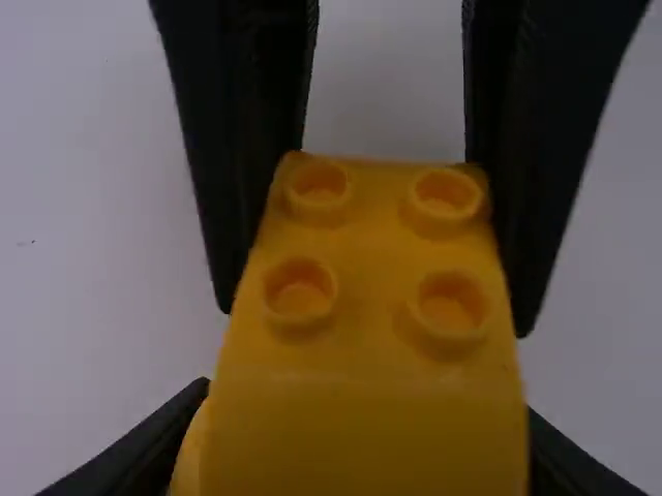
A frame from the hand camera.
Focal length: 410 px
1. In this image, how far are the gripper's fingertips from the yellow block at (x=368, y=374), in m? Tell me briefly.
From the end effector fingertips to the yellow block at (x=368, y=374) it is 0.056m.
